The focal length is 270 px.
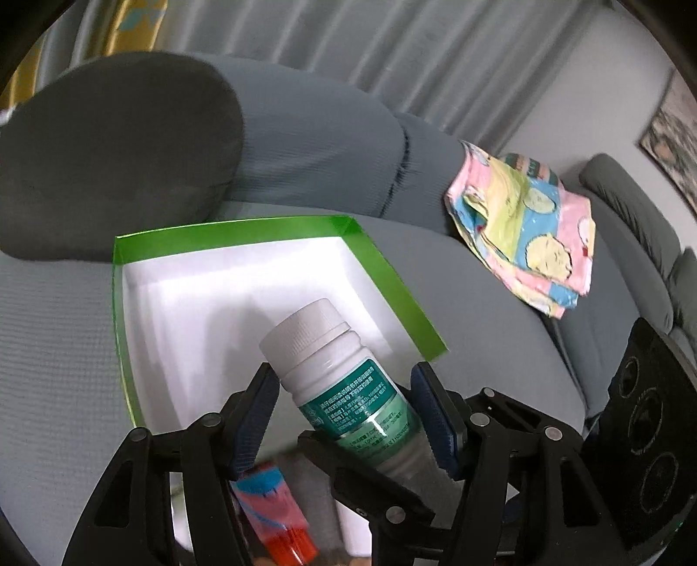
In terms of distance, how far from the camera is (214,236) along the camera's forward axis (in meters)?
0.23

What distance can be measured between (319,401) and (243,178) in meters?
0.41

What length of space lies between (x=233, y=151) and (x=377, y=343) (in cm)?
26.5

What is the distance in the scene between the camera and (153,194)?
194 millimetres

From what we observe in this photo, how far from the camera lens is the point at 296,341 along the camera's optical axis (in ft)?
0.31

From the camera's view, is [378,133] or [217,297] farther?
[378,133]

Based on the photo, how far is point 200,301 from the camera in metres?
0.24

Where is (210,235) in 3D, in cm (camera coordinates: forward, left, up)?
(22.9, 13.0, 5.9)

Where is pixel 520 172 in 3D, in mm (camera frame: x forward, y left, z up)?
(770, -648, 466)

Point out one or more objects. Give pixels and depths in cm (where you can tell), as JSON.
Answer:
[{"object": "dark round cushion", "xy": [113, 157]}, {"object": "colourful folded cloth", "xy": [527, 227], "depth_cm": 67.1}, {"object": "teal label", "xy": [344, 383], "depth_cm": 9.2}, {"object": "green box", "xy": [392, 279], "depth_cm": 29.5}]

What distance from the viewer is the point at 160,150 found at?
18.9 cm

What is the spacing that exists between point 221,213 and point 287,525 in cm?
37.9

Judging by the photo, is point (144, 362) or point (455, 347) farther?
point (455, 347)

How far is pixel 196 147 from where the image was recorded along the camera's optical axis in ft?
0.68

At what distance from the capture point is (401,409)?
10.0cm

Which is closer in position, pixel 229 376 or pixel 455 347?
pixel 229 376

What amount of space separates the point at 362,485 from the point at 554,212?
91.9 centimetres

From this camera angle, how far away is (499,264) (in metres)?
0.67
